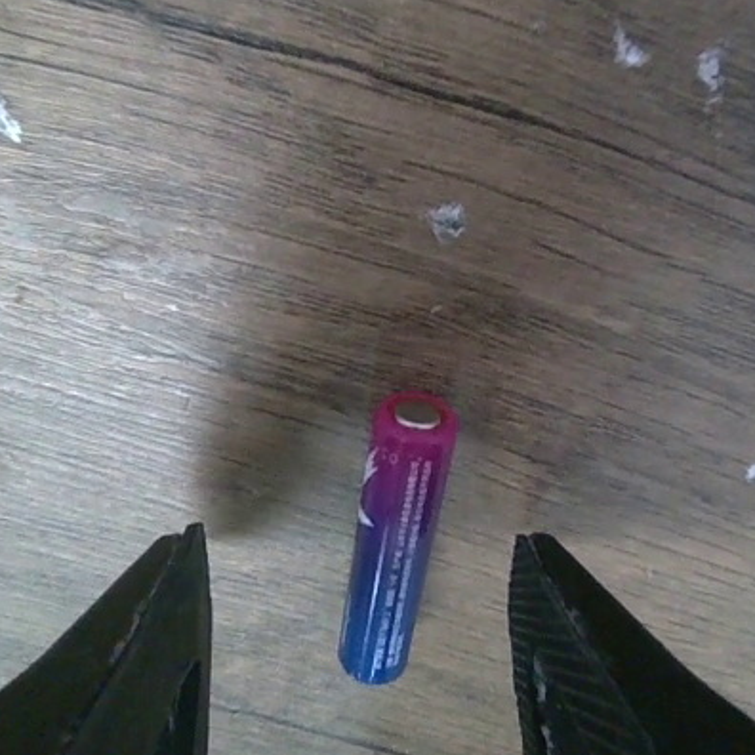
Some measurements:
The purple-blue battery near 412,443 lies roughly 0.021 metres from the fingertips.
